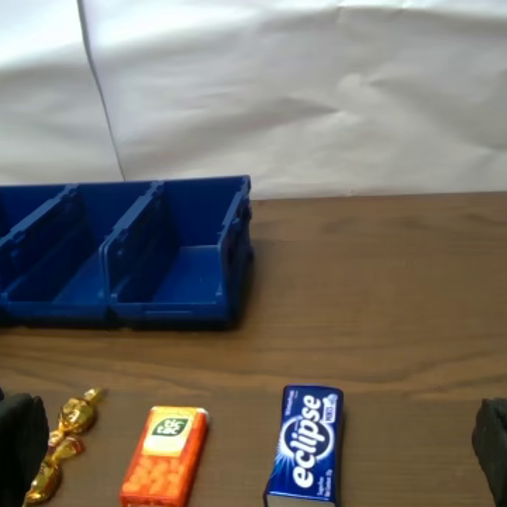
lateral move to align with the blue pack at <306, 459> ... right by 2 cm
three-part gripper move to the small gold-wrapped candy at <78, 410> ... left by 13 cm, down by 17 cm, forward by 15 cm
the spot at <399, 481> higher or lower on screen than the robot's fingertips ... lower
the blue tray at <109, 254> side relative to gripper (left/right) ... left
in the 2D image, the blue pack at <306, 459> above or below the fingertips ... below
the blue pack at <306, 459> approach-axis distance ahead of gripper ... 10 cm
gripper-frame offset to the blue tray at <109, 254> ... left by 13 cm, down by 10 cm, forward by 25 cm
